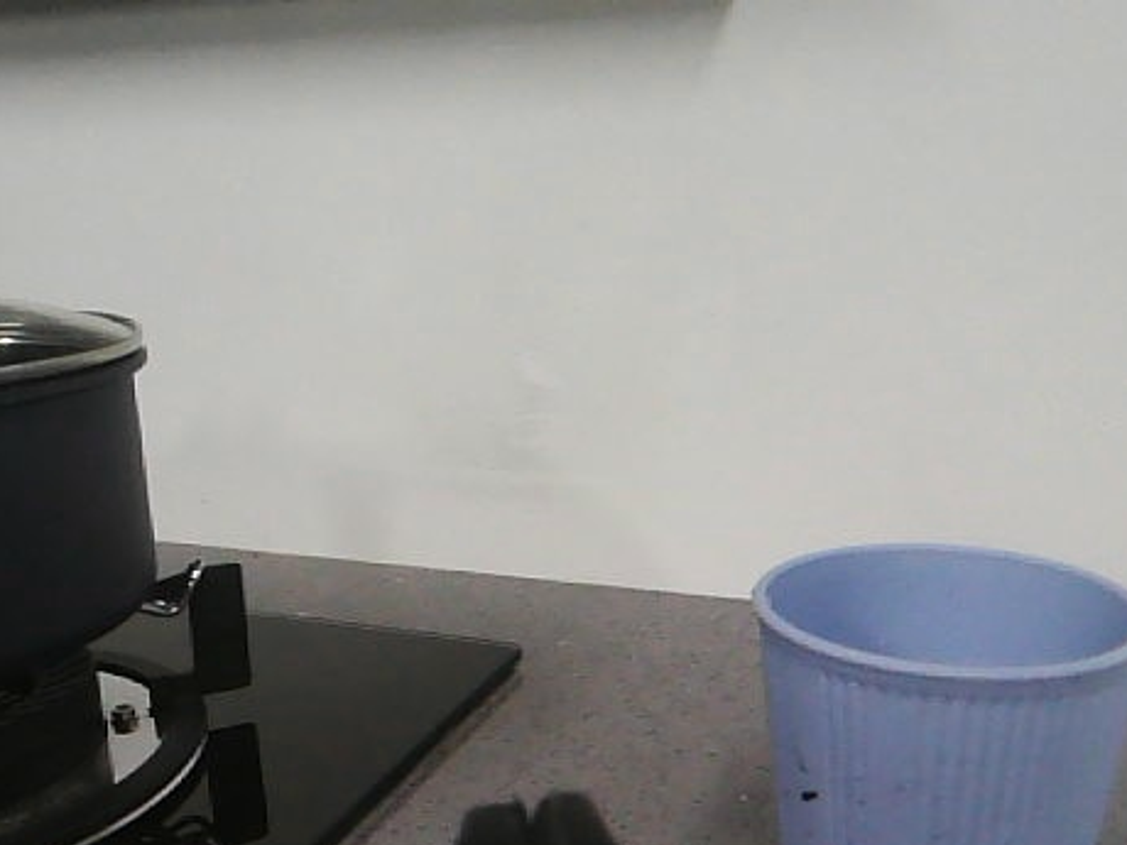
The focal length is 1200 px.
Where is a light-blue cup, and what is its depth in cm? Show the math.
Location: (951, 684)
Opposite edges: (780, 815), (1103, 815)
Apparent size = 1103 − 780 = 323 px
Physical size ≈ 6.6 cm
Depth = focal length × physical size ÷ apparent size = 1200 × 6.6 ÷ 323 = 24.5 cm
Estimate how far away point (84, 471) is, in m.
0.360
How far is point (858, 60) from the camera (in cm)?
50.6
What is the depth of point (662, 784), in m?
0.413
